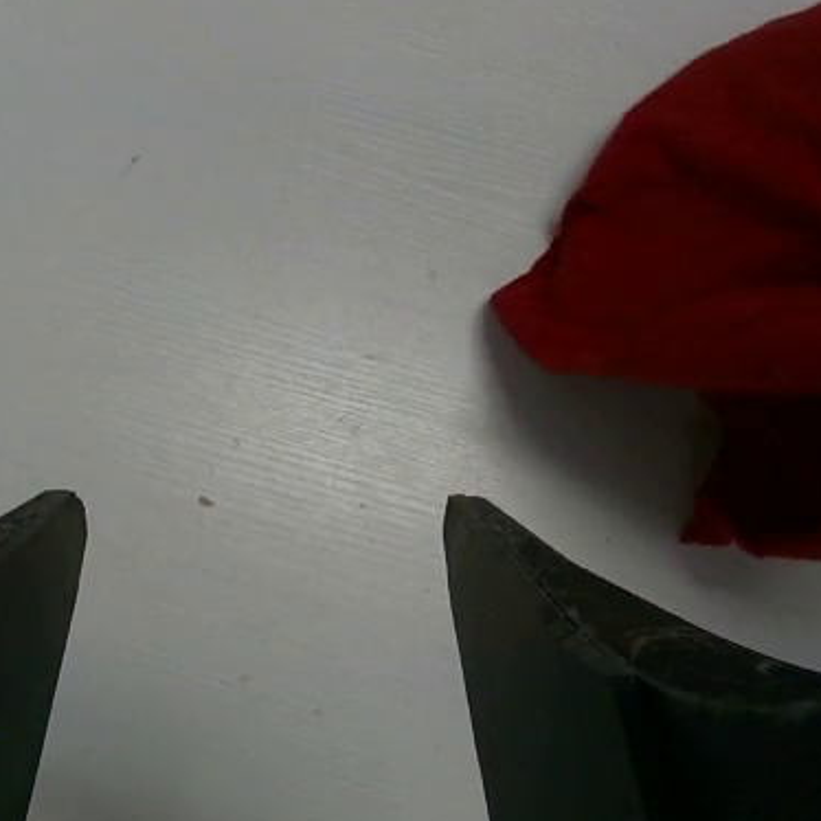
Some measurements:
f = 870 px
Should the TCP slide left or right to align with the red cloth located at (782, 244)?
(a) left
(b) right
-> (b)
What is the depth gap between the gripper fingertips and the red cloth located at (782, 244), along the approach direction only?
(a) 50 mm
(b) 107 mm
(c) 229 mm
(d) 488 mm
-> (c)
